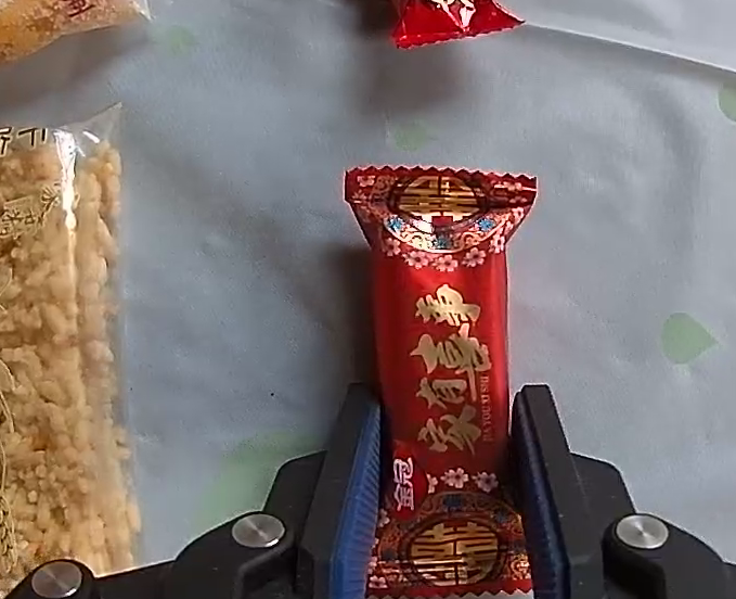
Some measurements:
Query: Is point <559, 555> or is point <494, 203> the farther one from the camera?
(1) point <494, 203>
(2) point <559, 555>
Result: 1
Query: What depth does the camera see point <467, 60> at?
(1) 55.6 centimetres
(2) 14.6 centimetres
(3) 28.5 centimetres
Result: 2
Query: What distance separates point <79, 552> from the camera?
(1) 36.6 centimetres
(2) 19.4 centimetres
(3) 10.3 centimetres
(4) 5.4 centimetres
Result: 3
